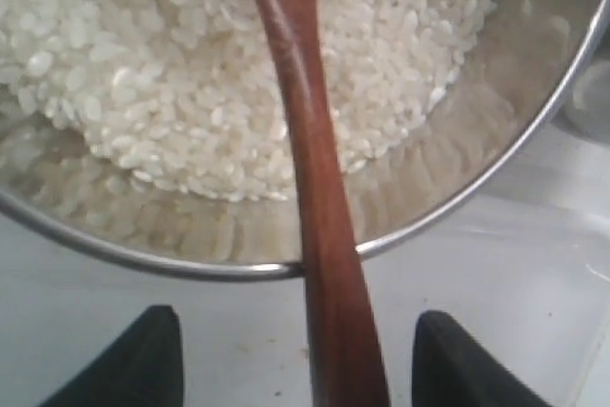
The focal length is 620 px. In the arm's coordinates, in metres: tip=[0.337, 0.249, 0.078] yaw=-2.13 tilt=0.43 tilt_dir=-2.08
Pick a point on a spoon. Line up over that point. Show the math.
Spoon: at (321, 255)
Where the gripper would land: (299, 378)
Error right in the image ≈ 0.000 m
Error up in the image ≈ 0.028 m
Image right, in the arm's axes = (cos(yaw), sin(yaw)) = (cos(-2.13), sin(-2.13)) = (-0.531, -0.848)
Image up, in the arm's axes = (-sin(yaw), cos(yaw)) = (0.848, -0.531)
Move = error right × image right + error up × image up = 0.000 × (-0.531, -0.848) + 0.028 × (0.848, -0.531) = (0.024, -0.015) m
Target = tip + move = (0.337, 0.249) + (0.024, -0.015) = (0.361, 0.234) m
Distance to move = √(0.024² + (-0.015)²) = 0.028 m
Already lined up (within 0.02 m)? 0.028 ≥ 0.02, so no
